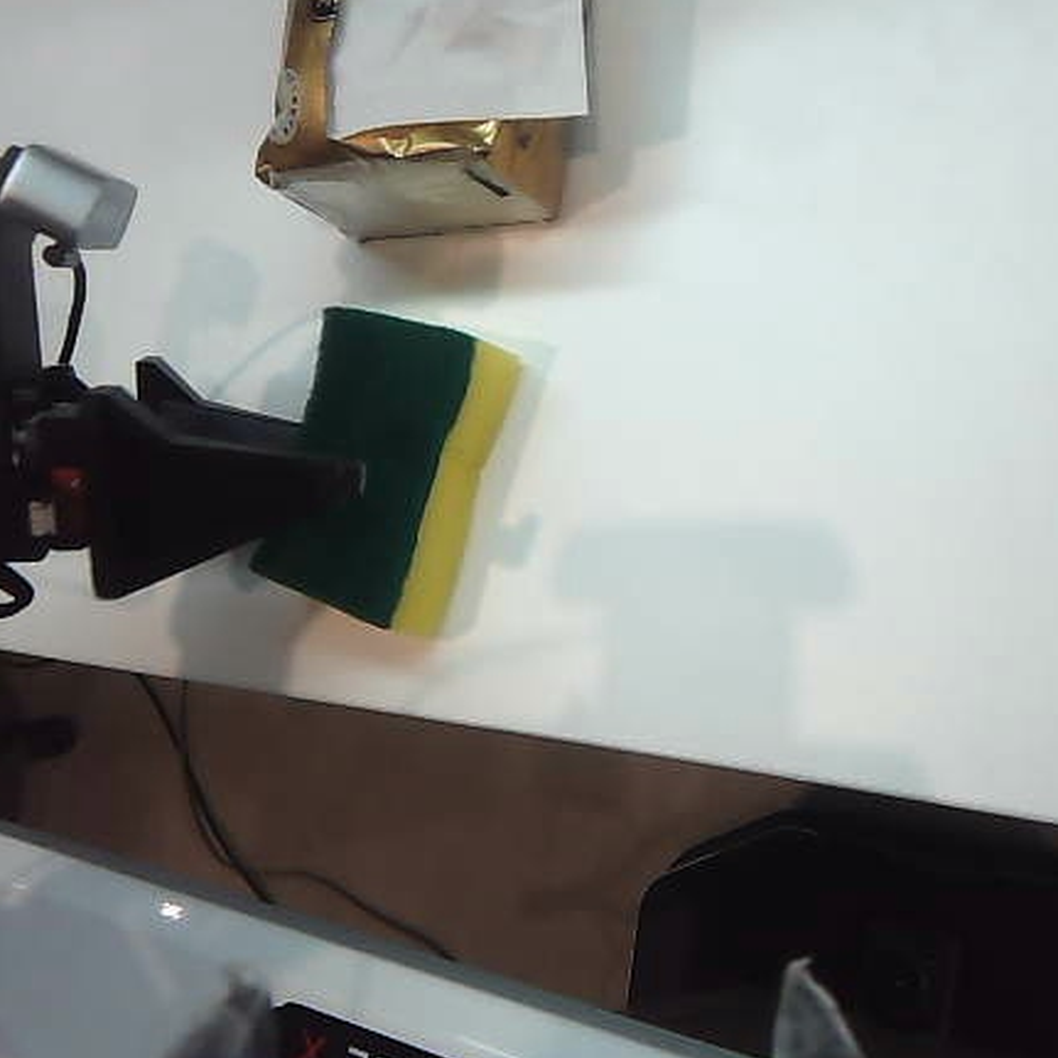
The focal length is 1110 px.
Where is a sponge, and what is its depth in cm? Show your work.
Pixel: (401, 472)
Edges: (341, 613), (432, 325)
Size in pixels = √((432 - 341)² + (613 - 325)²) = 302 px
Physical size ≈ 10.2 cm
Depth = focal length × physical size / size in pixels = 1110 × 10.2 / 302 = 37.5 cm
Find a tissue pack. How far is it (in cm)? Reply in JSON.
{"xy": [425, 94], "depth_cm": 35.2}
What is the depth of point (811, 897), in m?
1.009
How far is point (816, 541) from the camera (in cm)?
32.4
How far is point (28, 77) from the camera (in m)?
0.588
